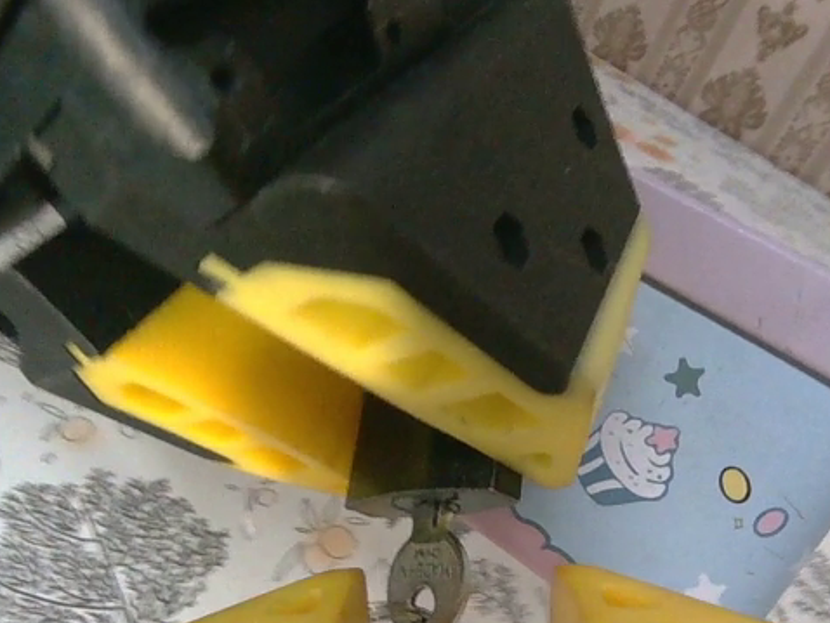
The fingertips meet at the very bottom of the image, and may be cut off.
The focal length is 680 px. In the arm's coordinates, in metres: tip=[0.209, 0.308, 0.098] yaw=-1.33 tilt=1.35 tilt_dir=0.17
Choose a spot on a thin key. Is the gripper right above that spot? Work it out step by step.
Thin key: pixel (429, 564)
Where the gripper would land: (459, 601)
Error right in the image ≈ -0.003 m
Error up in the image ≈ 0.009 m
Image right, in the arm's axes = (cos(yaw), sin(yaw)) = (cos(-1.33), sin(-1.33)) = (0.238, -0.971)
Image up, in the arm's axes = (-sin(yaw), cos(yaw)) = (0.971, 0.238)
Move = error right × image right + error up × image up = -0.003 × (0.238, -0.971) + 0.009 × (0.971, 0.238) = (0.008, 0.005) m
Goal = tip + move = (0.209, 0.308) + (0.008, 0.005) = (0.217, 0.313) m
Distance to move = √(0.008² + 0.005²) = 0.009 m
Lined up (within 0.02 m)? 0.009 < 0.02, so yes
